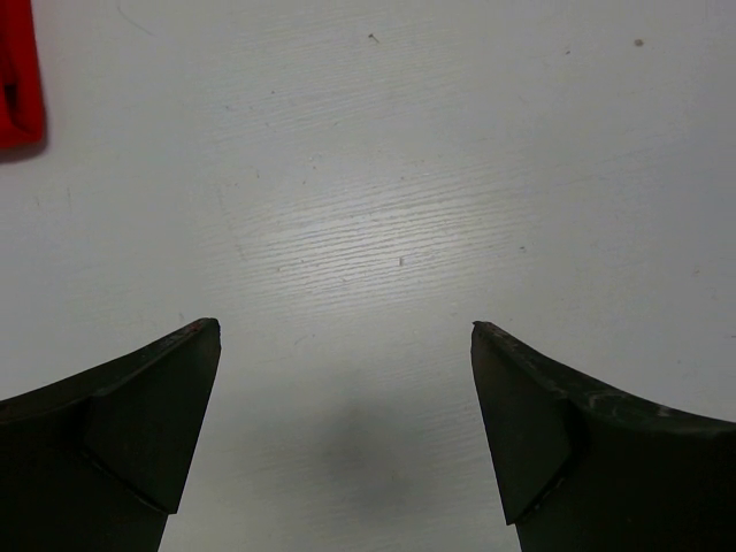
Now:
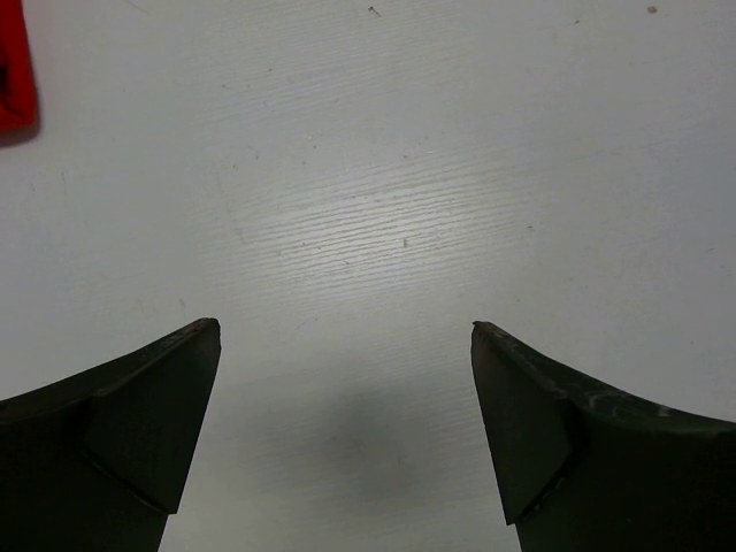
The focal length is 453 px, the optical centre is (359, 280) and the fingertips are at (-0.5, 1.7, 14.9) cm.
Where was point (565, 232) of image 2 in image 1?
[556, 254]
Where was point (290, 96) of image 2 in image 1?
[291, 118]
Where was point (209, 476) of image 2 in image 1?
[207, 489]
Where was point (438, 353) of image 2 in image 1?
[432, 370]
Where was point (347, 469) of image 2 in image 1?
[344, 482]
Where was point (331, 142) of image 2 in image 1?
[331, 162]
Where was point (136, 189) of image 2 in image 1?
[139, 205]
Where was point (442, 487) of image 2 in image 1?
[435, 501]
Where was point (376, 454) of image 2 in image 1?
[372, 468]
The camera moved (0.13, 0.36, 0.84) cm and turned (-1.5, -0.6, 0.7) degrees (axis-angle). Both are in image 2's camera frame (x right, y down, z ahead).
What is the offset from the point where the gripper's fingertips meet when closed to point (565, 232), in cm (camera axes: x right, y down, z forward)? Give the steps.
Same point in image 1: (556, 254)
Lens distortion: small
With the camera's turn undone = (556, 254) rotated by (1.5, 0.6, -0.7) degrees = (562, 239)
Disparity in y = 239 - 232 = 7 px, too small to triangulate
Depth by eye ~ 32.2 cm
Right of the camera ~ 14.8 cm
Down from the camera ~ -3.4 cm
From the fingertips = (right, down, depth) - fingertips = (14.8, -3.4, 32.2) - (-0.5, 1.7, 14.9) = (15.3, -5.1, 17.3) cm
Would the fingertips close on that exact spot? no
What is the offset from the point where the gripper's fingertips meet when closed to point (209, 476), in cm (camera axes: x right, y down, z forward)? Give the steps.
Same point in image 1: (207, 489)
Lens distortion: small
With the camera's turn undone = (207, 489) rotated by (1.5, 0.6, -0.7) degrees = (216, 476)
Disparity in x = 216 - 209 = 7 px, too small to triangulate
Depth by eye ~ 31.8 cm
Right of the camera ~ -10.6 cm
Down from the camera ~ 13.9 cm
From the fingertips = (right, down, depth) - fingertips = (-10.6, 13.9, 31.8) - (-0.5, 1.7, 14.9) = (-10.1, 12.2, 16.9) cm
Would the fingertips close on that exact spot? no
